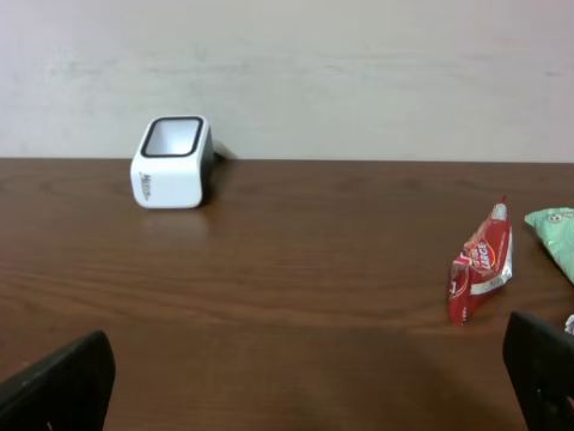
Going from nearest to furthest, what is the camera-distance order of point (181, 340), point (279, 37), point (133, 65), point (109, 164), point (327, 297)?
1. point (181, 340)
2. point (327, 297)
3. point (279, 37)
4. point (133, 65)
5. point (109, 164)

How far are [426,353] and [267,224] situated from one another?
23.2 centimetres

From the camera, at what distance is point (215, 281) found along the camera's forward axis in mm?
376

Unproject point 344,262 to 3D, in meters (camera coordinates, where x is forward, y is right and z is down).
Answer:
(0.390, 0.059, 0.048)

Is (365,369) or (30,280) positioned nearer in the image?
(365,369)

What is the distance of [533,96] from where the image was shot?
1.704 feet

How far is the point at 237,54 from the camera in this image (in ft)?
1.774

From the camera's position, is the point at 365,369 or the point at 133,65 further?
the point at 133,65

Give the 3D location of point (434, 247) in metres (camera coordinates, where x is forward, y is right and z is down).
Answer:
(0.405, 0.156, 0.033)

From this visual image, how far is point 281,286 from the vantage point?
14.36 inches

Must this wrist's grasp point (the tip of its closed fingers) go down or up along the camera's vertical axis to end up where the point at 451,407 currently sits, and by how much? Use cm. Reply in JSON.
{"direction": "down", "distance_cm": 9.3}

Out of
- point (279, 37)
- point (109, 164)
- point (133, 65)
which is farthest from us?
point (109, 164)

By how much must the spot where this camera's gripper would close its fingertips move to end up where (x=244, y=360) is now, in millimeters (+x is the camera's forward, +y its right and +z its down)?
(200, -34, 76)

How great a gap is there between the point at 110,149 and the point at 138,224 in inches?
9.45

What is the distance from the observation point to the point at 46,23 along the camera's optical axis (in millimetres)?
554

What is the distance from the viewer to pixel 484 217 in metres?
0.450

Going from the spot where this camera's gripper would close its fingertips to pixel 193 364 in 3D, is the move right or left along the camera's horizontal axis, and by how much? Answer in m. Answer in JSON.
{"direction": "left", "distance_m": 0.073}

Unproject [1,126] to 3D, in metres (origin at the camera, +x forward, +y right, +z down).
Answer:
(0.651, -0.473, -0.148)

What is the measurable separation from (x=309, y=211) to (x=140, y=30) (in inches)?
13.71

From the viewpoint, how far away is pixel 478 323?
31.4 centimetres

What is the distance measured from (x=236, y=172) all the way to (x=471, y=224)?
13.07 inches

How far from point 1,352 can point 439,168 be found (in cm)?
55.0

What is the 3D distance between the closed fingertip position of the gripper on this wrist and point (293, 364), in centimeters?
21.0

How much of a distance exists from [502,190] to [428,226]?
0.146m

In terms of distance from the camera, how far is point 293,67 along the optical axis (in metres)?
0.540

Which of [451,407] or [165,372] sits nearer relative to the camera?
[451,407]

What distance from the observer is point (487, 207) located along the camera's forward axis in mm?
468
